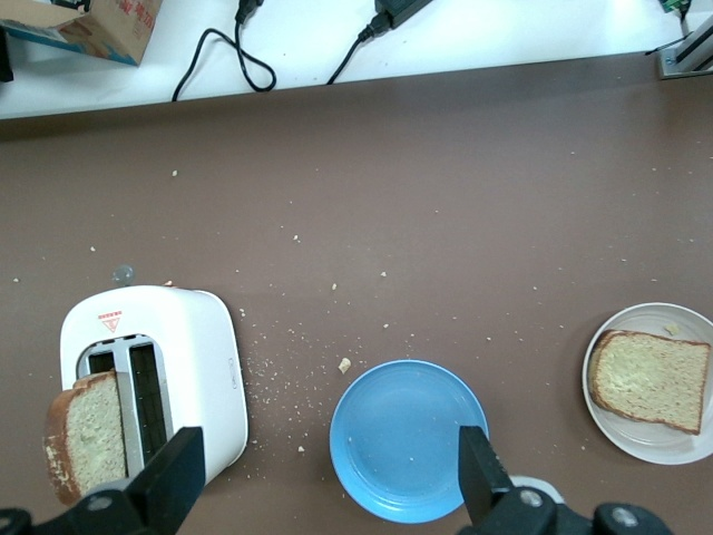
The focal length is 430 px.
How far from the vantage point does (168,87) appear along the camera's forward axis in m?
0.626

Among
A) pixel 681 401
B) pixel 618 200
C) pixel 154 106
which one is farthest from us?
pixel 154 106

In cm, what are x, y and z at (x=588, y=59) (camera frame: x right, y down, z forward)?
(32.7, -30.4, 61.2)

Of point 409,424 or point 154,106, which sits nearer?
point 409,424

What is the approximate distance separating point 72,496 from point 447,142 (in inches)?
22.51

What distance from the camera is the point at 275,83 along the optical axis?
62.2 centimetres

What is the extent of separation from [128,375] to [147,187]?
300 mm

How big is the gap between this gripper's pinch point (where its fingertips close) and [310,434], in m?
0.431

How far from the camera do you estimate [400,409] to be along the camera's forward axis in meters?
0.557

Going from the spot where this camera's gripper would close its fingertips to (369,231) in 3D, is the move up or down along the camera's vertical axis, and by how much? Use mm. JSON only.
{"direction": "up", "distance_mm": 119}

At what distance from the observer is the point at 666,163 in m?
0.590

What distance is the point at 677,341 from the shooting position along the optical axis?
1.781 feet

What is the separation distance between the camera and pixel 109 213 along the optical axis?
609 millimetres

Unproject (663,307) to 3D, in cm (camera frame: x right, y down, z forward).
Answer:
(38.9, 4.4, 54.8)

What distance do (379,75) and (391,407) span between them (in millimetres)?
463

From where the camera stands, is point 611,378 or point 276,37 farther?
point 276,37

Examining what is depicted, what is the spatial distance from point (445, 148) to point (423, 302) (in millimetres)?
218

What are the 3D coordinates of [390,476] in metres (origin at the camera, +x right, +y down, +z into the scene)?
(0.039, 0.261, 0.549)

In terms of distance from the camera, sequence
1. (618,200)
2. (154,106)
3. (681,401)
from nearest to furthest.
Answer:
(681,401) → (618,200) → (154,106)

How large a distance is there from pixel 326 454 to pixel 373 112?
1.550 ft

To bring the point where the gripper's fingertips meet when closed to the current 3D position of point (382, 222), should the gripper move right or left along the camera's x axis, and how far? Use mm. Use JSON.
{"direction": "right", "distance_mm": 41}

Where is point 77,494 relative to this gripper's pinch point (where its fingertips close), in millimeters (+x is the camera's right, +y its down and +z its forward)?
(-222, 120, 188)

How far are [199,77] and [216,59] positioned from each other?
36 mm

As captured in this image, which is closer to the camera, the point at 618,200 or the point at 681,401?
the point at 681,401

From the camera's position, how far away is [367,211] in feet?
1.960

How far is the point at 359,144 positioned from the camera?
0.609 m

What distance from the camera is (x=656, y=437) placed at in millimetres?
539
